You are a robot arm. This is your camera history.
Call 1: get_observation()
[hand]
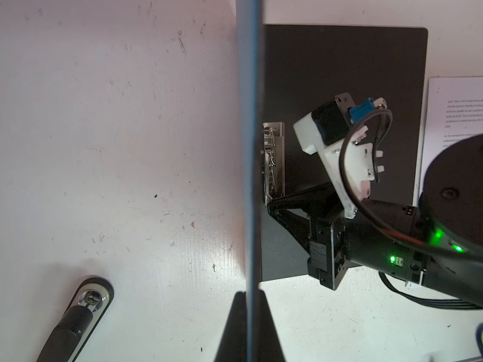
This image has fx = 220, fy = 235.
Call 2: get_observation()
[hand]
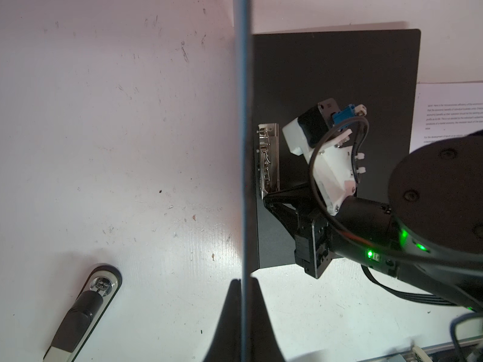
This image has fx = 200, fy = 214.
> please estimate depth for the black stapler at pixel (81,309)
approximately 0.22 m
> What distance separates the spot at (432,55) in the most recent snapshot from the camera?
approximately 0.30 m
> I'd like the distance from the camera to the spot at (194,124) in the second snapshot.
approximately 0.26 m
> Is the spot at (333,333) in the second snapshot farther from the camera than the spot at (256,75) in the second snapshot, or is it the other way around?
the spot at (333,333) in the second snapshot
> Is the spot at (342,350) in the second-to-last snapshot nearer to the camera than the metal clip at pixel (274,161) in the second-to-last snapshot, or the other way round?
the metal clip at pixel (274,161) in the second-to-last snapshot
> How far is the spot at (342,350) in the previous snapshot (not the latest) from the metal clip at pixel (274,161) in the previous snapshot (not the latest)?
approximately 0.32 m
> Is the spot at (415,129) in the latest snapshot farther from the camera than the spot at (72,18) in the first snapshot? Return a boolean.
true
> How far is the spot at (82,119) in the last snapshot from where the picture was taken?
approximately 0.24 m
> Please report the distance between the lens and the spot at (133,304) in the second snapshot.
approximately 0.29 m
